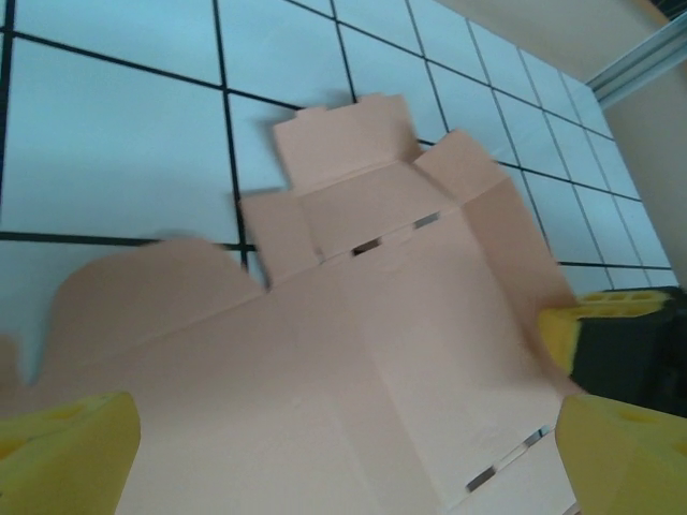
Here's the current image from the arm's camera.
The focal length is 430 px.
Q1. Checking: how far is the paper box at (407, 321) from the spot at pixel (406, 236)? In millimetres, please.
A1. 53 mm

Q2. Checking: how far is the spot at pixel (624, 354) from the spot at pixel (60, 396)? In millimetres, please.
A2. 244 mm

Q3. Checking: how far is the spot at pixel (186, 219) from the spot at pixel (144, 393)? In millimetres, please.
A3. 82 mm

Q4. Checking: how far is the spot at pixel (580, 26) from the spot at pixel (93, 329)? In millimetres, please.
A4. 669 mm

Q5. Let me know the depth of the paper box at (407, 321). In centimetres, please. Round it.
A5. 25 cm

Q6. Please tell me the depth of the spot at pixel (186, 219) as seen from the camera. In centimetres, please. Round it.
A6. 20 cm

